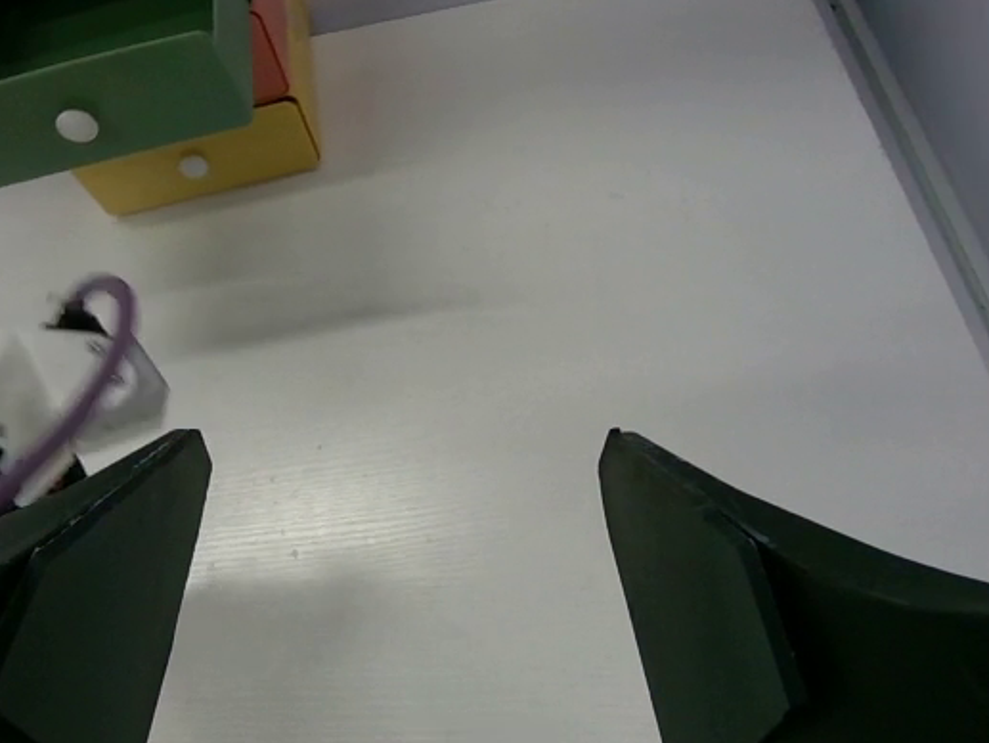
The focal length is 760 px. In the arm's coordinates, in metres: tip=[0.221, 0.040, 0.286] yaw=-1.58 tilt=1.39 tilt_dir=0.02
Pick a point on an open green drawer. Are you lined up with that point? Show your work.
Open green drawer: at (4, 125)
Spot straight below the gripper: (523, 654)
Gap right in the image: about -0.243 m
Gap up in the image: about 0.251 m
Image right, in the arm's axes = (cos(yaw), sin(yaw)) = (cos(-1.58), sin(-1.58)) = (-0.009, -1.000)
Image up, in the arm's axes = (-sin(yaw), cos(yaw)) = (1.000, -0.009)
Move = gap right * image right + gap up * image up = -0.243 * (-0.009, -1.000) + 0.251 * (1.000, -0.009) = (0.253, 0.241) m
New position = tip + move = (0.221, 0.040) + (0.253, 0.241) = (0.474, 0.281) m
Distance to move = sqrt(0.253^2 + 0.241^2) = 0.349 m
Lined up (within 0.02 m)? 0.349 >= 0.02, so no
